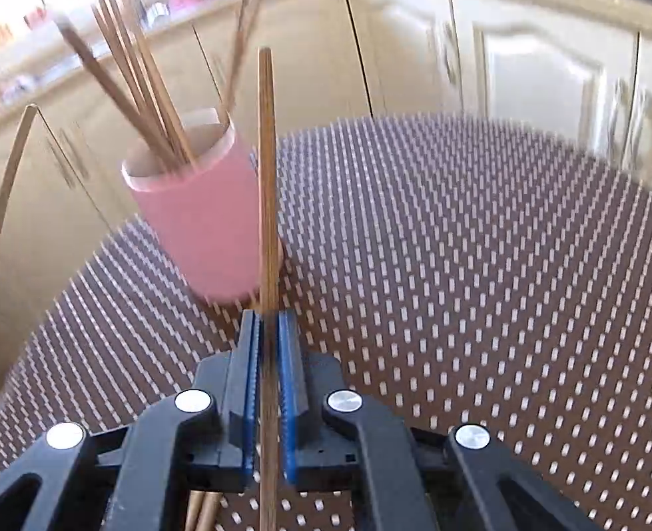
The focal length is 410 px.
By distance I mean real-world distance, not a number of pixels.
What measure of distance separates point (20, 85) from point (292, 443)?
56.26 inches

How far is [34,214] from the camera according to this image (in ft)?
2.88

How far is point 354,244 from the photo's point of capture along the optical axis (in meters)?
0.30

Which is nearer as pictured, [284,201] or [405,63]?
[284,201]

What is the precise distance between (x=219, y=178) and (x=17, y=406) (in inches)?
9.76

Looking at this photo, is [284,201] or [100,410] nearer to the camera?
[100,410]

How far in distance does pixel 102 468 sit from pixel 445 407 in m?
0.18

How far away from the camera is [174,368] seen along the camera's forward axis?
25.6cm

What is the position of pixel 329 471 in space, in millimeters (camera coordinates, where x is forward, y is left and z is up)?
(72, -2, -39)

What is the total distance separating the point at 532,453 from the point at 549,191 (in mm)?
206

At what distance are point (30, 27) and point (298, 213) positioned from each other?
1437 millimetres

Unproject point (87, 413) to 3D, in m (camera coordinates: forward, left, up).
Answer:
(0.238, 0.160, -0.109)

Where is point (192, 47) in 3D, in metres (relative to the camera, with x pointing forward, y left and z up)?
(0.854, 0.314, 0.524)

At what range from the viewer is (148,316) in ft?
0.96

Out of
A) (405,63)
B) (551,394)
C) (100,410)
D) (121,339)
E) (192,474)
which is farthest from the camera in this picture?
(405,63)

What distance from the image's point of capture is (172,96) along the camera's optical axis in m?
0.90

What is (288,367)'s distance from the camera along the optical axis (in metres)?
0.10

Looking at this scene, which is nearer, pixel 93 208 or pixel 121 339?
pixel 121 339

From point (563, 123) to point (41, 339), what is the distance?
32.20 inches

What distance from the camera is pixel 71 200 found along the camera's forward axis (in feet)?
2.99

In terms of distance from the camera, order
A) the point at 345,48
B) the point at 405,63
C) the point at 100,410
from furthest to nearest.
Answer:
the point at 345,48
the point at 405,63
the point at 100,410

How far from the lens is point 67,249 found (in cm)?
98.1

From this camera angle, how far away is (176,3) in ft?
3.22
